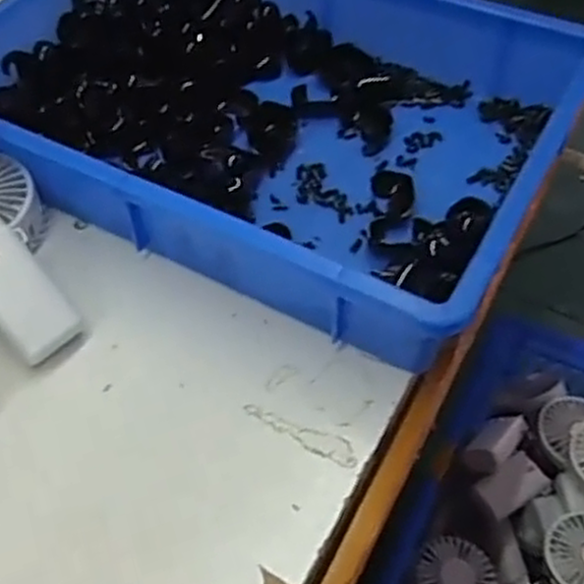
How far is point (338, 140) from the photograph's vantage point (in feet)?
1.932

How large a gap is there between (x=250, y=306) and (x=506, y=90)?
10.85 inches

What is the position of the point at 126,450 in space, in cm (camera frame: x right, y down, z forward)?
(-9.5, 9.0, 43.7)

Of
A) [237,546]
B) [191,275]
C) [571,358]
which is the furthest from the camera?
[571,358]

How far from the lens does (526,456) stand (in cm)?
87.6

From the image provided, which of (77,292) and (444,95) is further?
(444,95)

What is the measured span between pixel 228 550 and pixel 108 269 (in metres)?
0.209

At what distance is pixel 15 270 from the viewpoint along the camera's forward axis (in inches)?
18.15

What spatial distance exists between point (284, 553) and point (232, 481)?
4.9 centimetres

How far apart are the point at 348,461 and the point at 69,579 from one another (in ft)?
0.524

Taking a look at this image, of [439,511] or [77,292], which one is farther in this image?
[439,511]

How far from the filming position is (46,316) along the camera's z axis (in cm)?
46.4

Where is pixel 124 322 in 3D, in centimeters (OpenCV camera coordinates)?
(-10.8, 2.0, 49.1)

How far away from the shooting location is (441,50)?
61.8cm

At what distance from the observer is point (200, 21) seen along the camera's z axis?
63.9 centimetres

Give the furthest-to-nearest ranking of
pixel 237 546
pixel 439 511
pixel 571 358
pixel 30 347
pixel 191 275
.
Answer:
pixel 571 358, pixel 439 511, pixel 191 275, pixel 30 347, pixel 237 546

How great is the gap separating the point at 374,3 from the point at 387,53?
0.043 m

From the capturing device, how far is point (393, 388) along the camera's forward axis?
460 millimetres

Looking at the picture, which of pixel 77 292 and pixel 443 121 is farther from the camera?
pixel 443 121

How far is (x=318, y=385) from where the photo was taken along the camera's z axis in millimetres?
466

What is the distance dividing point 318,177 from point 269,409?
0.190m

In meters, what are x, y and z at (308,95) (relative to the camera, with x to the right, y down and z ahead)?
(0.013, -0.157, 0.613)

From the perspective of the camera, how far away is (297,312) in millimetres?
480
